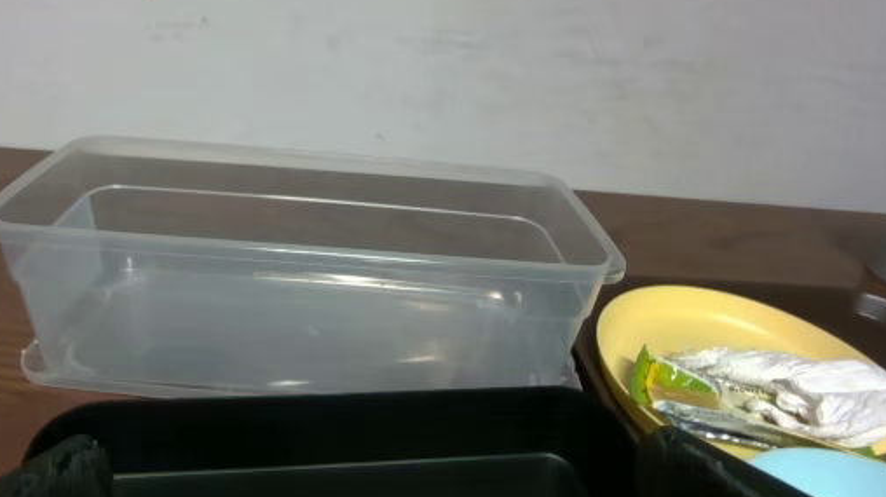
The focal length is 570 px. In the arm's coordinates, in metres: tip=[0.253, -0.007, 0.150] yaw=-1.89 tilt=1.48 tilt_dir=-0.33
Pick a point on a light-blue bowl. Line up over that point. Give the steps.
Light-blue bowl: pixel (871, 489)
Spot straight below the gripper: below the picture
Offset right in the picture ≈ 0.234 m
Offset up in the picture ≈ 0.094 m
Picture right, in the arm's axes = (cos(yaw), sin(yaw)) = (cos(-1.89), sin(-1.89)) = (-0.314, -0.949)
Picture up, in the arm's axes = (-sin(yaw), cos(yaw)) = (0.949, -0.314)
Move = offset right * picture right + offset up * picture up = 0.234 * (-0.314, -0.949) + 0.094 * (0.949, -0.314) = (0.016, -0.252) m
Goal = tip + move = (0.253, -0.007) + (0.016, -0.252) = (0.269, -0.259) m
Distance to move = sqrt(0.016^2 + (-0.252)^2) = 0.253 m
Lined up before the move (within 0.02 m)? 0.253 >= 0.02, so no
